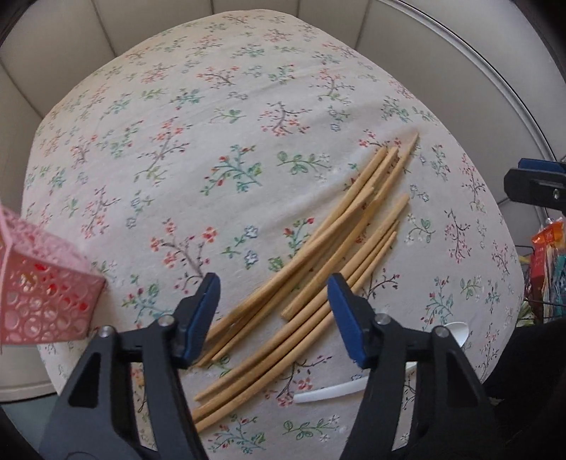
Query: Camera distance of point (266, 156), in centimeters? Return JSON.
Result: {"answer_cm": 17.6}
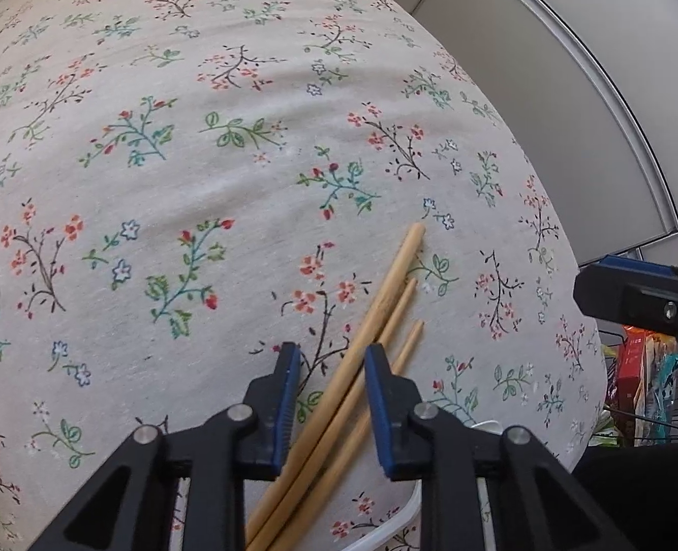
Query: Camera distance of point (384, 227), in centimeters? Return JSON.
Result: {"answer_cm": 15.8}
